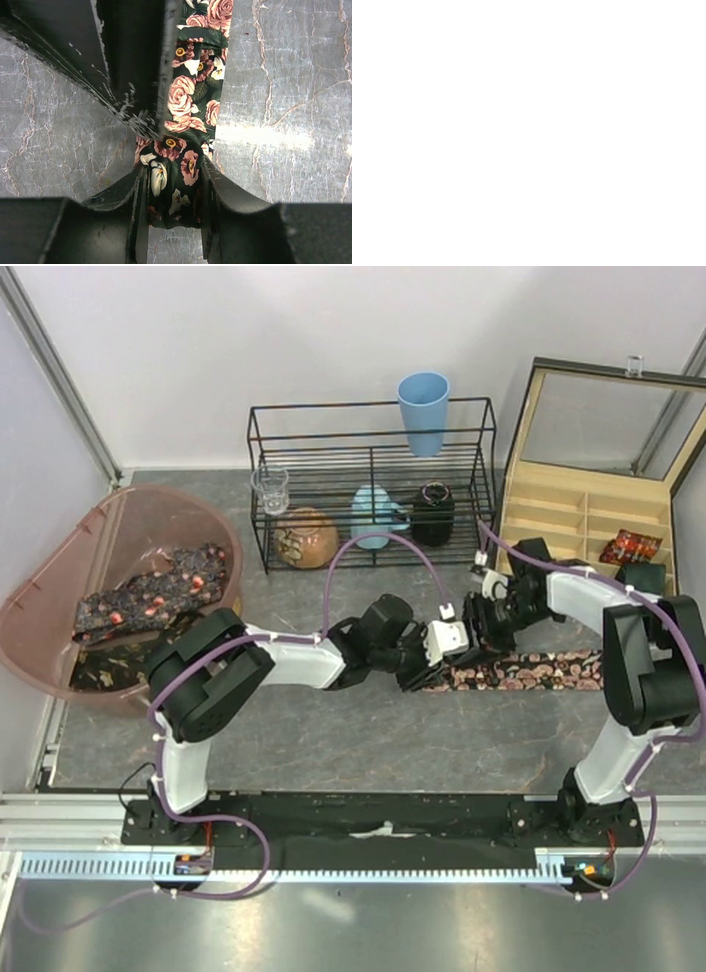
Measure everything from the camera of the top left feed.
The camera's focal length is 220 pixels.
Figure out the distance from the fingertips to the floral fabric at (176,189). The floral fabric at (176,189) is 3.0 cm away.
